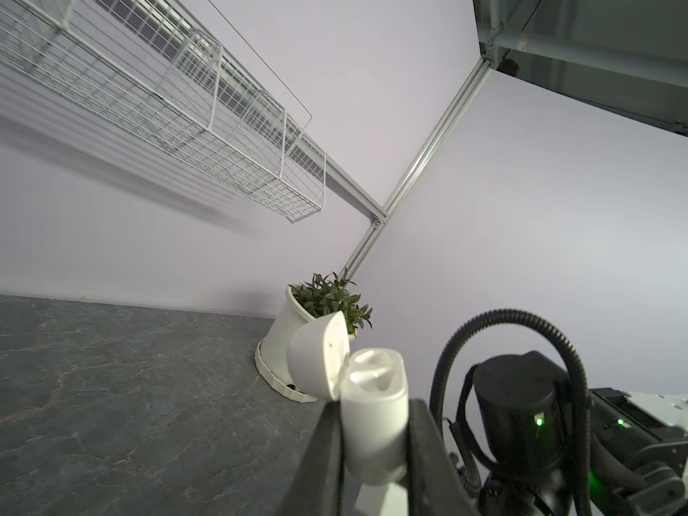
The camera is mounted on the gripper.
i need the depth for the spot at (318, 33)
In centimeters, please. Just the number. 49.8
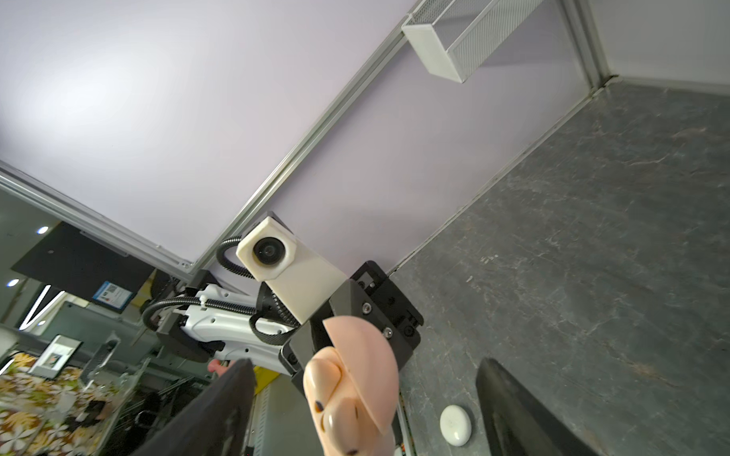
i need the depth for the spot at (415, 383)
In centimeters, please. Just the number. 51.9
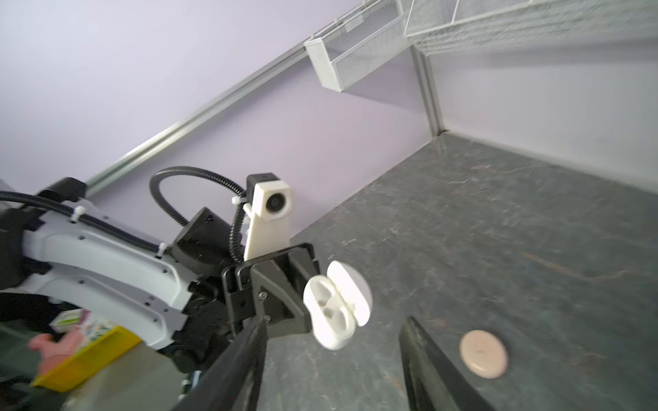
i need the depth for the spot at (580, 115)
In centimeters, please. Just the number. 40.1
